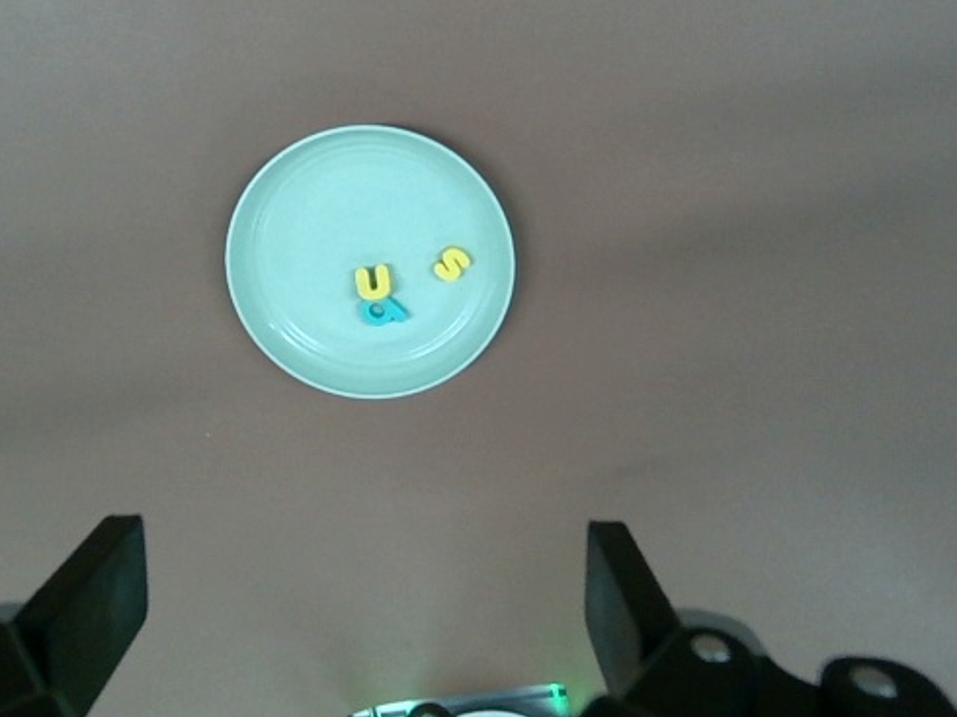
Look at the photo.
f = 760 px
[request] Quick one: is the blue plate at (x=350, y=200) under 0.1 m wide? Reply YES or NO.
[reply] NO
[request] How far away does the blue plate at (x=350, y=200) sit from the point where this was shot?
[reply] Approximately 523 mm.
